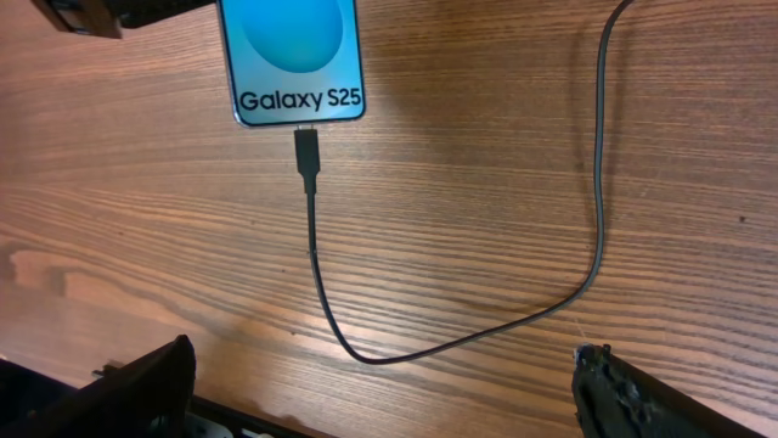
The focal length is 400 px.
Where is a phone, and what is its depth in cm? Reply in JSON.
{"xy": [289, 37], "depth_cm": 19.5}
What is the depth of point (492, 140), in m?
0.27
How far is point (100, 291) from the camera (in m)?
0.49
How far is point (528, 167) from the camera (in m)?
0.26
